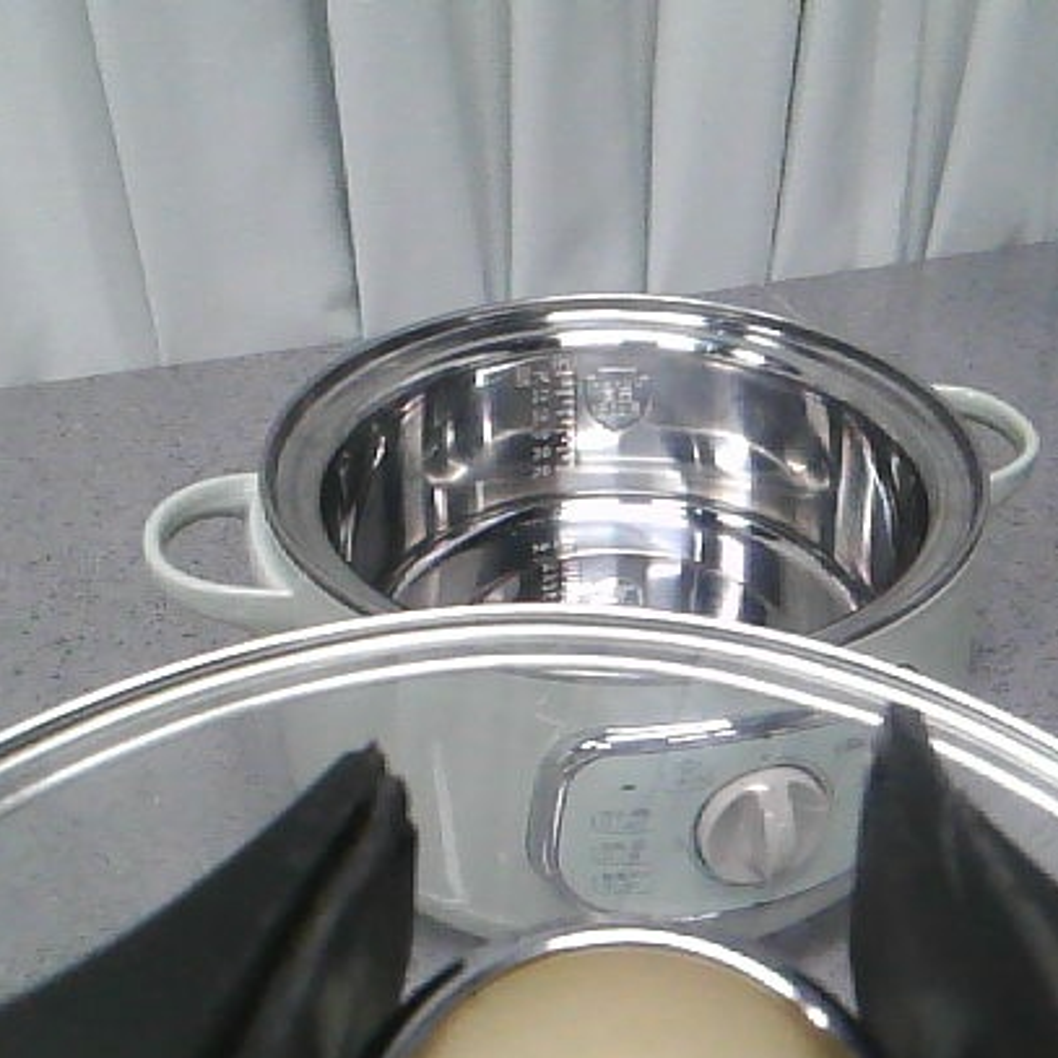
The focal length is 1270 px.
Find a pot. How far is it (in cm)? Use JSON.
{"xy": [687, 456], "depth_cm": 52.6}
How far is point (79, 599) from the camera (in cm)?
55.8
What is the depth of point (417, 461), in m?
0.482
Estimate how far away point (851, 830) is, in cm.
30.9
